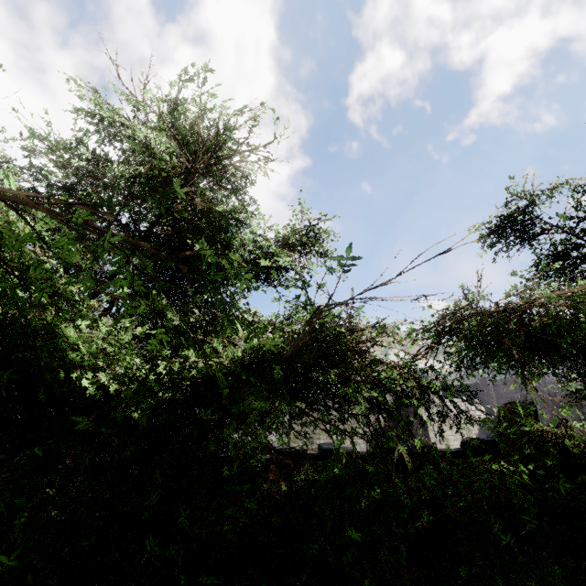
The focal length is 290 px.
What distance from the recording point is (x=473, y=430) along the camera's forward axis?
2783cm

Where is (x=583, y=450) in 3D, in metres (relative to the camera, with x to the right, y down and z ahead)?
(3.20, 1.74, 3.23)

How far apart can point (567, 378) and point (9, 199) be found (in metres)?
8.21

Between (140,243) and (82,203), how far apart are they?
287 mm

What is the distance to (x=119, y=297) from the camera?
3.28 metres

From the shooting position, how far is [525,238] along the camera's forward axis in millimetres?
6410

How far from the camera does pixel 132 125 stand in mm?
4520

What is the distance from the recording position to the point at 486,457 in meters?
3.55

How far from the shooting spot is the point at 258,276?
674cm

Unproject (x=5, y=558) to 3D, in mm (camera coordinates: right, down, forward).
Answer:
(-1615, 1492, 1644)

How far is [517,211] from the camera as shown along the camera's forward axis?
6422 millimetres

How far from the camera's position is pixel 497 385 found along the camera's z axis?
3581cm

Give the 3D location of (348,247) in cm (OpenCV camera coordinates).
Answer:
(36, -30, 193)

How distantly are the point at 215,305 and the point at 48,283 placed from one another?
615mm

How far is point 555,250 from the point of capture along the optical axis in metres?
5.91

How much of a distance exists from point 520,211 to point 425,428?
21.6 m

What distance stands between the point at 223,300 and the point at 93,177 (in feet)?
11.5
